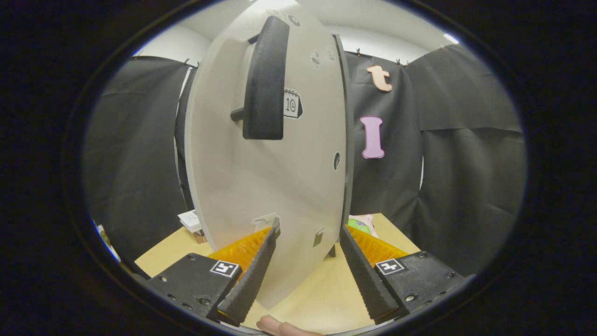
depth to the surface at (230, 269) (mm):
64
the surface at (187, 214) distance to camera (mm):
536
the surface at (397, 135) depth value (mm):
887
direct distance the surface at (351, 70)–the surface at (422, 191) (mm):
1192
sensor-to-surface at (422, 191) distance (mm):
897
